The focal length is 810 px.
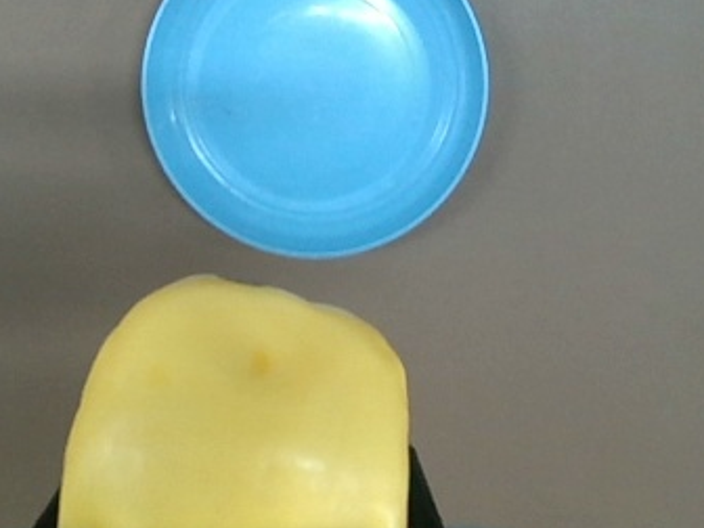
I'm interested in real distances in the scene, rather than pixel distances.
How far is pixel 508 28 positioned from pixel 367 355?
1.220 feet

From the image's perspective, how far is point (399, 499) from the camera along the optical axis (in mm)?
128

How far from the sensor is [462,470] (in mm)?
554

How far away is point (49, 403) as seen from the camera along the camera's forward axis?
53.6 centimetres

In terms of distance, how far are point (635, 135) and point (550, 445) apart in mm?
208

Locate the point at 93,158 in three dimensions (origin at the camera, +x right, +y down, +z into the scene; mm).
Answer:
(-159, -65, 486)

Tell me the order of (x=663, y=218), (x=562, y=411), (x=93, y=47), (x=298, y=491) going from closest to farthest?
(x=298, y=491) < (x=93, y=47) < (x=663, y=218) < (x=562, y=411)

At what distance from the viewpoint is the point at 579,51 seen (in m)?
0.471

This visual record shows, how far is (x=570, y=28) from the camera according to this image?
46.7 centimetres

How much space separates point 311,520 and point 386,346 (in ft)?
0.119

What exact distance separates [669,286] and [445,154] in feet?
0.548

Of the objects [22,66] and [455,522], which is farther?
[455,522]

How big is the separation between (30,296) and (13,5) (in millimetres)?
183

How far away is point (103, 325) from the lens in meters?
0.520

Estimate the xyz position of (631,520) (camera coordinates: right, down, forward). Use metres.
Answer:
(0.185, 0.170, 0.568)

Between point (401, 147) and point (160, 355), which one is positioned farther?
point (401, 147)

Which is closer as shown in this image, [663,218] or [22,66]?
[22,66]

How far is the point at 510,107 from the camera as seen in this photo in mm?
481

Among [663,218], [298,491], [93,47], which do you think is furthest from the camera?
[663,218]

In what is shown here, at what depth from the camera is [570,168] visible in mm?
493

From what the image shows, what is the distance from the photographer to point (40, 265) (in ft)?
1.661

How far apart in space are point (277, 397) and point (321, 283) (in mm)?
388

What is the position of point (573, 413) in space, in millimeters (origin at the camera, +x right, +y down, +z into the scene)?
(142, 96, 543)
